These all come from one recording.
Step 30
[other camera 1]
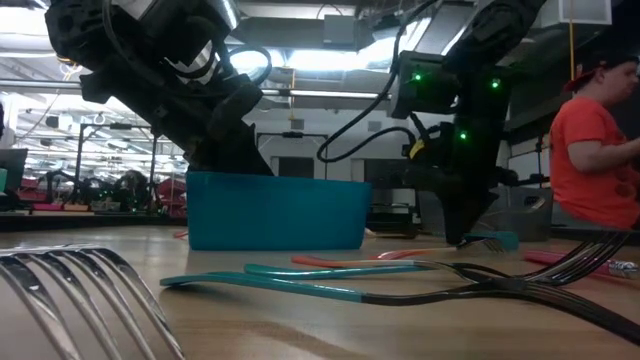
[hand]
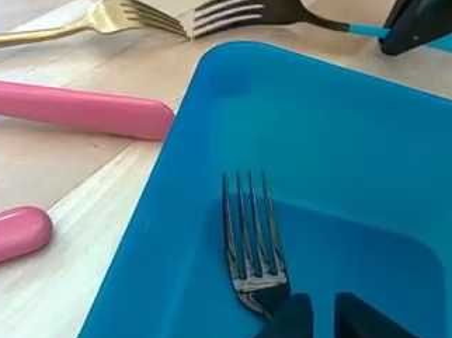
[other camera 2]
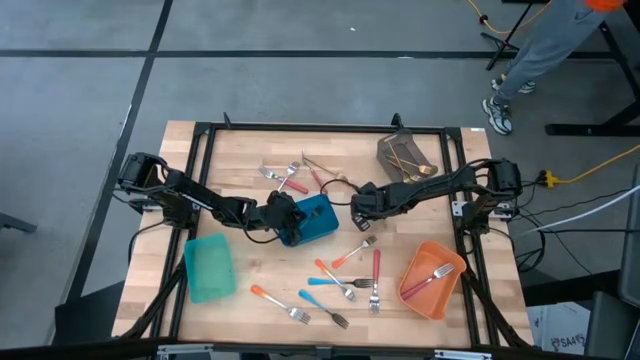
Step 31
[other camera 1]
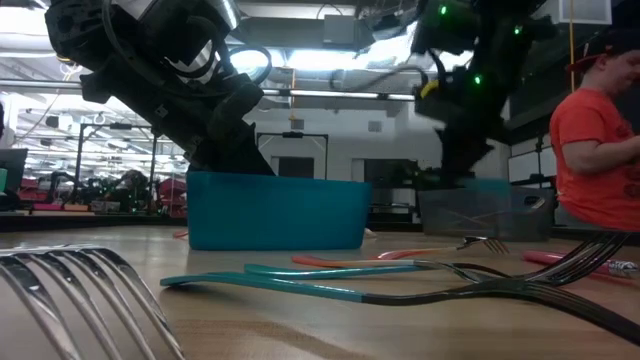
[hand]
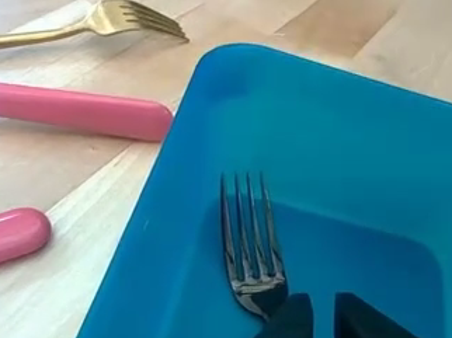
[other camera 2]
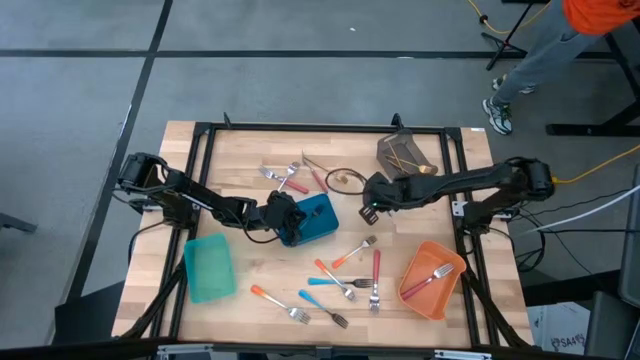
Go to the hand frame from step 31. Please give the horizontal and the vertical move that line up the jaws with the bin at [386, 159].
Depth aside, aligning with the bin at [386, 159] needs a move of 1.3 inches right and 0.8 inches up.
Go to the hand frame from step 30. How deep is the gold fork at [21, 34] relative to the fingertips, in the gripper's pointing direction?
Ignoring sideways offset, the gold fork at [21, 34] is ahead of the fingertips along the tool axis by 5.5 inches.
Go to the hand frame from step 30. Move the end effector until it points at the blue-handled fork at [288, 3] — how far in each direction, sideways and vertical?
To line the gripper up with the blue-handled fork at [288, 3], it should move 0.2 inches left and 3.7 inches up.
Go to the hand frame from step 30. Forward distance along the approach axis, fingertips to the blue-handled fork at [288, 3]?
Counting only the direction the gripper points, the blue-handled fork at [288, 3] is ahead of the jaw tips by 8.4 inches.
